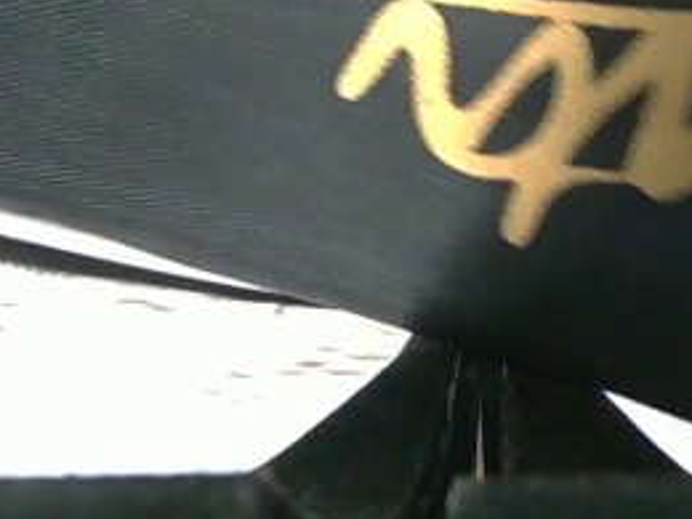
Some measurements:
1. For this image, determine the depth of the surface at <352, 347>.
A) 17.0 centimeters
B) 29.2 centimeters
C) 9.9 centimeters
A)
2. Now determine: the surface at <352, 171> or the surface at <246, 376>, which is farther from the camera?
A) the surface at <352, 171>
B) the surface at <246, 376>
B)
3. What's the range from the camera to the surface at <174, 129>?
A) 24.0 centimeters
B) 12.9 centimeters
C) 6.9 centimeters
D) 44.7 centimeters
B)
